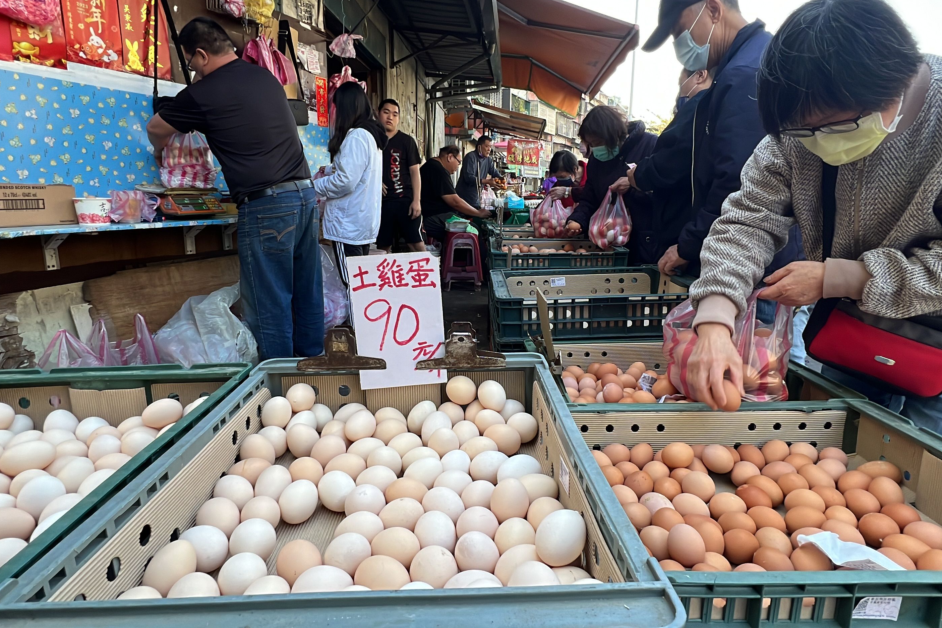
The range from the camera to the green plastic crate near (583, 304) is 1.60 m.
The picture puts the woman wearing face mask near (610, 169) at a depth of 2.64 m.
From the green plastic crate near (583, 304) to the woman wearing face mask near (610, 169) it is 1.22 m.
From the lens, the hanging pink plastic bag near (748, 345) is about 1.18 m away.
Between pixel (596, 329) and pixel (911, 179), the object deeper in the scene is pixel (596, 329).
